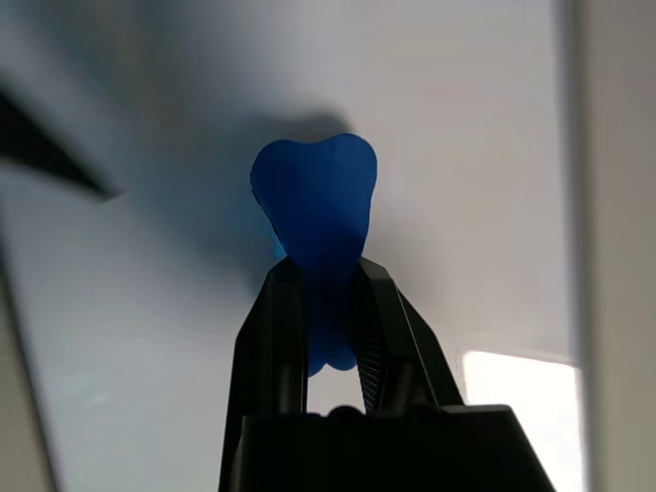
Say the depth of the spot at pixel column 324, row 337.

The camera is 133 mm from the spot at pixel column 324, row 337.

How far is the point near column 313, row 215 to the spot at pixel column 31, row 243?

Just about 109 mm.

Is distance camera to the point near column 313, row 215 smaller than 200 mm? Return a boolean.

True

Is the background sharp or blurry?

Blurry and out of focus.

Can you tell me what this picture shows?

A black gripper holds a blue bone-shaped object above a pale, blurry surface, with a bright patch of light at the lower right.

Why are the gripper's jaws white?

They aren't white; they're black.

